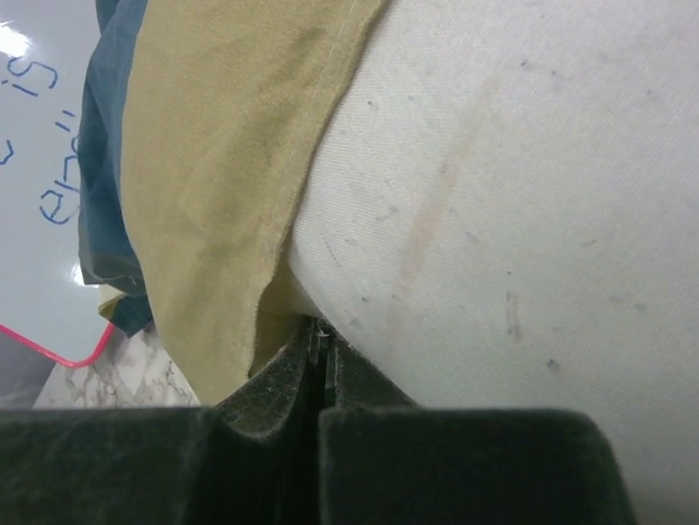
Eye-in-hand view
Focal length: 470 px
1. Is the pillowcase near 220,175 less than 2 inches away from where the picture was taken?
No
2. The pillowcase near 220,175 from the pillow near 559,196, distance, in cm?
8.3 centimetres
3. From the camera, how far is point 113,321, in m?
0.438 metres
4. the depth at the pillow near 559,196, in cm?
8.7 centimetres
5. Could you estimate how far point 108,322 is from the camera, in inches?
17.9 inches
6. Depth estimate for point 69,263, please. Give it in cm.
45.4 centimetres
